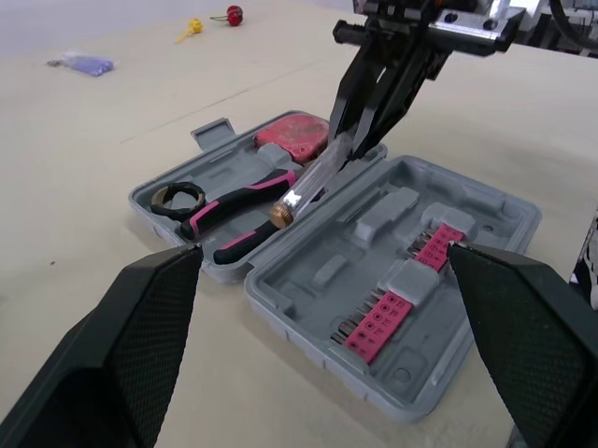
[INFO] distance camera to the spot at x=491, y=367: 82mm
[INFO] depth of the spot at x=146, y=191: 285mm
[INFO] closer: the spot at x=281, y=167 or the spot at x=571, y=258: The spot at x=571, y=258
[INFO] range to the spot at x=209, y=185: 292mm
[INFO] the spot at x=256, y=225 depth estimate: 256mm
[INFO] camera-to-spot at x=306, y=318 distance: 202mm
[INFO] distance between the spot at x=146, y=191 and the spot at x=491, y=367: 266mm
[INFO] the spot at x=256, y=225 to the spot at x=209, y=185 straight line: 64mm
